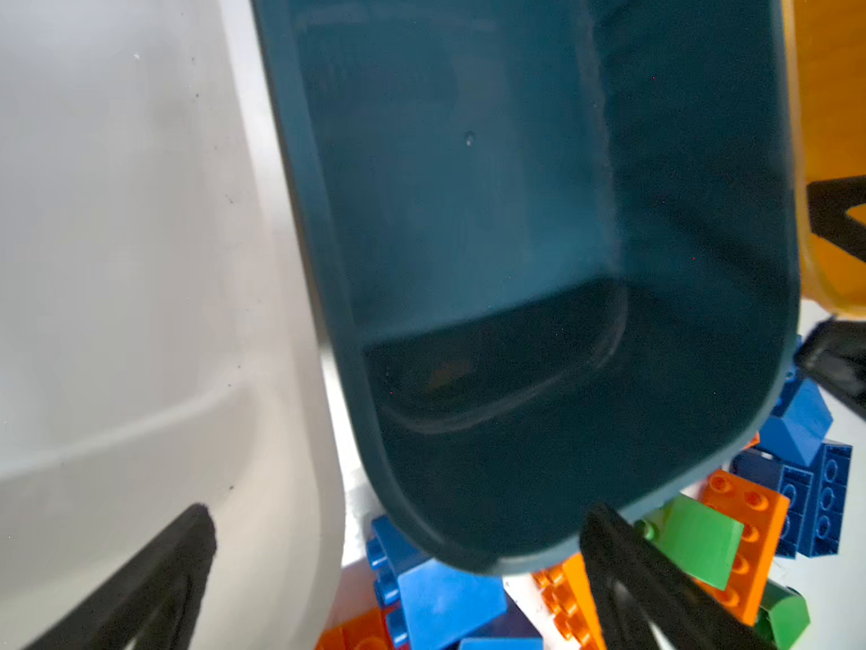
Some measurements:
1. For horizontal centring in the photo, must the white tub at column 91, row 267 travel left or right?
Right
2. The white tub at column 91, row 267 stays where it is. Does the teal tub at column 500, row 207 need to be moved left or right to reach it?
Left
